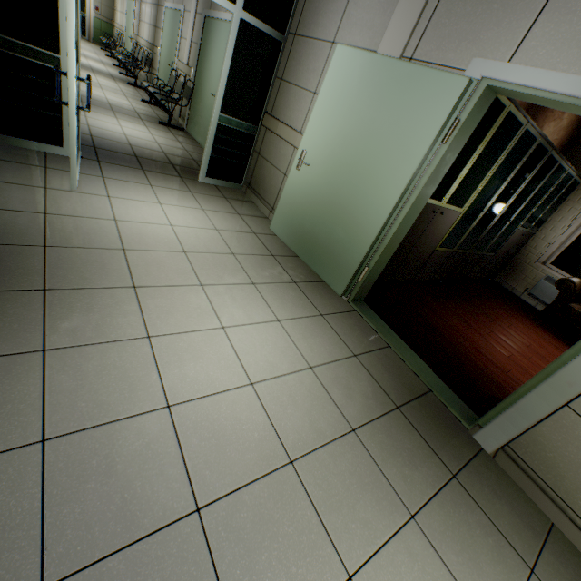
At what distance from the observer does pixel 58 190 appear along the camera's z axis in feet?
9.03

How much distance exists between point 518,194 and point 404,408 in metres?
3.79

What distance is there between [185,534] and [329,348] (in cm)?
153

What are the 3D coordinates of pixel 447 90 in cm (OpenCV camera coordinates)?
(117, -149, 216)

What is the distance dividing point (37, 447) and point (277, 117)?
13.8ft

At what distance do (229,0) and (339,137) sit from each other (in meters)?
2.10

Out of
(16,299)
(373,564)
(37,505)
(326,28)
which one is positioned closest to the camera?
(37,505)

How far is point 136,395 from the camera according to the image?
4.94ft

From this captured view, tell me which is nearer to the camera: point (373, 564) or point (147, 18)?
point (373, 564)

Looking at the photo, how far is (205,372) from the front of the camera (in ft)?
5.80

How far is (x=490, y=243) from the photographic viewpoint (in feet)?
15.6

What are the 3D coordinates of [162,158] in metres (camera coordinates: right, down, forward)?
(-2.02, -2.07, 4.56)

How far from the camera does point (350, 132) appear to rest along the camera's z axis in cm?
280

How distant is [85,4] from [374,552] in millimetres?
20722

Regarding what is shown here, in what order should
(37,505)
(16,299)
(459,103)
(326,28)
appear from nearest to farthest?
(37,505) < (16,299) < (459,103) < (326,28)

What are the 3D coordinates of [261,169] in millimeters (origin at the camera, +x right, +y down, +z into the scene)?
(-427, -1811, 4340)

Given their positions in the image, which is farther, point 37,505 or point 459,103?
point 459,103

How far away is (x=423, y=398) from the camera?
233cm

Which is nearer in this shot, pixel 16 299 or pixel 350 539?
pixel 350 539

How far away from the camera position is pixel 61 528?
3.40 feet

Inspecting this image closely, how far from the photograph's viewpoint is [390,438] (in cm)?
189

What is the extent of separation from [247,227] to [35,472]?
9.87 feet

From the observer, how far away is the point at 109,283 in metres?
2.05
